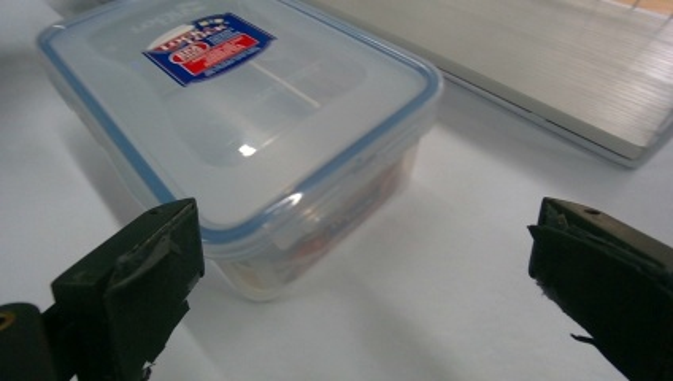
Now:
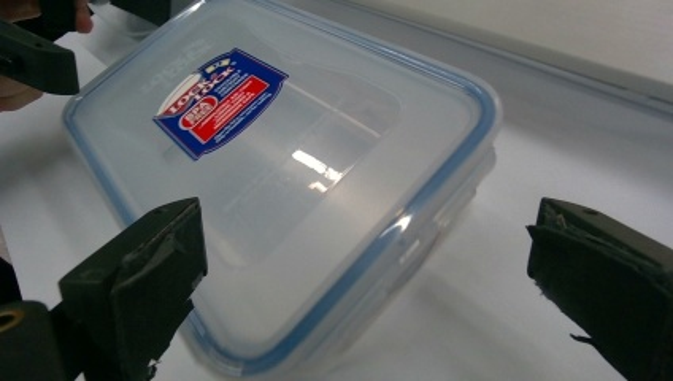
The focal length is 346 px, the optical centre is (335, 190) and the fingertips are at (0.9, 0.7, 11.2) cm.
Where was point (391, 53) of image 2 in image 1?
[363, 37]
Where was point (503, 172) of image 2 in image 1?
[437, 158]
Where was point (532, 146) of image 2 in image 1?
[460, 143]
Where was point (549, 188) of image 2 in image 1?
[474, 175]
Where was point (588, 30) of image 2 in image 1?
[507, 66]
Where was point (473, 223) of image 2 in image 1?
[412, 195]
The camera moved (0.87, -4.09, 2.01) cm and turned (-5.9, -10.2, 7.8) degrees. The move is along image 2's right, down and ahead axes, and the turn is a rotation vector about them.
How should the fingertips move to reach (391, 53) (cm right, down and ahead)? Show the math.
In image 1: (363, 37)
Lens distortion: small
Corrected for the turn = (363, 37) rotated by (5.9, 10.2, -7.8) degrees = (404, -20)
Parallax in y = -20 - 53 = -73 px
Pixels from centre = -20 - 190 = -210 px
Depth = (focal length * move down - pixels from centre * move ahead) / parallax = (346 * (-4.09) - (-210) * 2.01) / (-73) = (-1415.14 - (-422.1)) / (-73) = -993.04 / (-73) = 13.6 cm
Right of the camera = (x - centre x) * depth / focal length = (391 - 335) * 13.6 / 346 = 2.2 cm
Down from the camera = (y - centre y) * depth / focal length = (53 - 190) * 13.6 / 346 = -5.4 cm
Offset = (right, down, depth) - fingertips = (2.2, -5.4, 13.6) - (0.9, 0.7, 11.2) = (1.3, -6.1, 2.4) cm
Between the fingers? no
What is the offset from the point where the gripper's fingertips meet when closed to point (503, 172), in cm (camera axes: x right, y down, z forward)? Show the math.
In image 1: (437, 158)
Lens distortion: small
Corrected for the turn = (437, 158) rotated by (5.9, 10.2, -7.8) degrees = (502, 99)
Parallax in y = 99 - 172 = -73 px
Pixels from centre = 99 - 190 = -91 px
Depth = (focal length * move down - pixels from centre * move ahead) / parallax = (346 * (-4.09) - (-91) * 2.01) / (-73) = (-1415.14 - (-182.91)) / (-73) = -1232.23 / (-73) = 16.9 cm
Right of the camera = (x - centre x) * depth / focal length = (503 - 335) * 16.9 / 346 = 8.2 cm
Down from the camera = (y - centre y) * depth / focal length = (172 - 190) * 16.9 / 346 = -0.9 cm
Offset = (right, down, depth) - fingertips = (8.2, -0.9, 16.9) - (0.9, 0.7, 11.2) = (7.3, -1.6, 5.7) cm
Between the fingers? no
